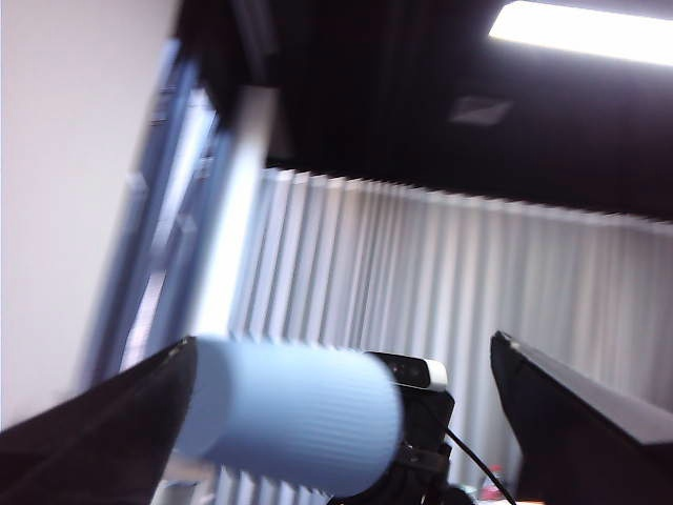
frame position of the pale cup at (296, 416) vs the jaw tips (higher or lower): lower
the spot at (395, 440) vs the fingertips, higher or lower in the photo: lower
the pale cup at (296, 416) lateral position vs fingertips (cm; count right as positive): -2
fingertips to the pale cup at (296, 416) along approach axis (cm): 5
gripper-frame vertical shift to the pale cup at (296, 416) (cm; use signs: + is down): 6
